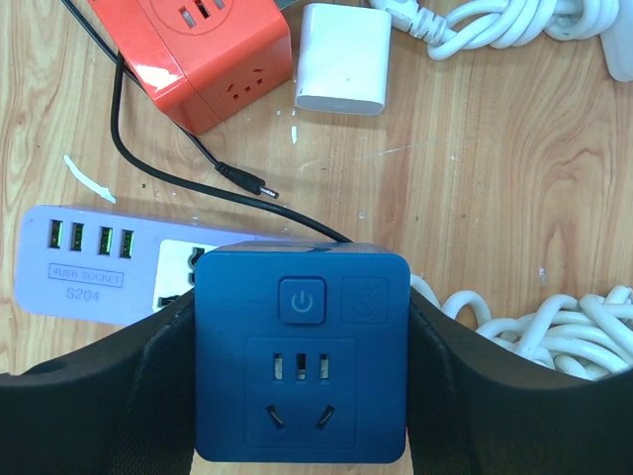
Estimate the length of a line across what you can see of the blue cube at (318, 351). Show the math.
Real size ≈ 5.7 cm
Edges: (196, 351), (407, 352)
Size in the image = √((407 - 196)² + (352 - 351)²) = 211 px
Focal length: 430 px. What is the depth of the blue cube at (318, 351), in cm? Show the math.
Depth = focal length × real size / size in the image = 430 × 5.7 / 211 = 11.6 cm
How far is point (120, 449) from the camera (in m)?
0.076
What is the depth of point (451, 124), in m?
0.222
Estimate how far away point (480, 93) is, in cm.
22.1
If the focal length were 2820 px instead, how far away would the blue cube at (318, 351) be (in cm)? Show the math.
Depth = focal length × real size / size in the image = 2820 × 5.7 / 211 = 76.2 cm
